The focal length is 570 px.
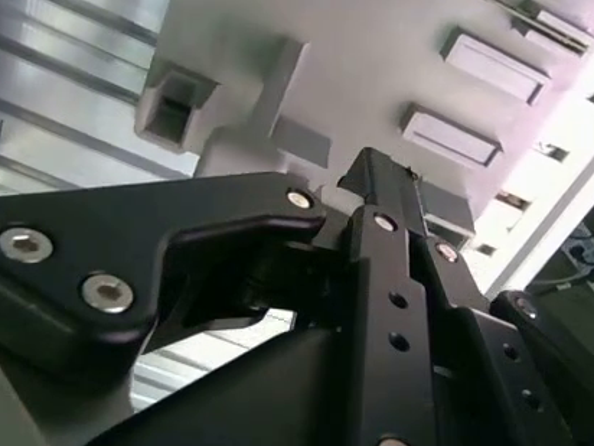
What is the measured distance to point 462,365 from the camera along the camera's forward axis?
3.79 inches

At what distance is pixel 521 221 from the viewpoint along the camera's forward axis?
36.3cm

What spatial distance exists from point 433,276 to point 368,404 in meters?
0.052

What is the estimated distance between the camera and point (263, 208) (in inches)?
4.30

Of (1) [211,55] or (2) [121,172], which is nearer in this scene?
(1) [211,55]

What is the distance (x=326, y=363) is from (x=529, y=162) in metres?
0.294

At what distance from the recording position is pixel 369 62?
309 millimetres

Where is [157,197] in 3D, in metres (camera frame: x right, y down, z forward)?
(-0.023, -0.004, 0.098)

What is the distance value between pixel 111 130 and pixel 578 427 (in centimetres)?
31.9

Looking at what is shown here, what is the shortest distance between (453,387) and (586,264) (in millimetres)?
1396

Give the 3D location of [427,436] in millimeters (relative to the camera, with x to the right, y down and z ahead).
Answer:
(16, 27, 71)

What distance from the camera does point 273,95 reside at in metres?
0.239

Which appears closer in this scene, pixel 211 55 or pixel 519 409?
pixel 519 409

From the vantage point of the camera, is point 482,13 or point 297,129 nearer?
point 482,13

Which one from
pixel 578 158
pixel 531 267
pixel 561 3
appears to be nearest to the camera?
pixel 561 3

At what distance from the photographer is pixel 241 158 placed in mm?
195

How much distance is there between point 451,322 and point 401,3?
0.231 meters

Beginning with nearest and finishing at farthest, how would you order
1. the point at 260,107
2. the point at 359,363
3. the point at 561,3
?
the point at 359,363 < the point at 260,107 < the point at 561,3

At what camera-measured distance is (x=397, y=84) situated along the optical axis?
31.4 centimetres

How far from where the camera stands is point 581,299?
4.555 ft

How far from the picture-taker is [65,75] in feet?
1.118

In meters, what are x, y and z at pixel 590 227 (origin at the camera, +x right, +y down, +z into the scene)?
(0.673, 0.010, 1.260)

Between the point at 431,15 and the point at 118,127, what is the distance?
0.196 metres
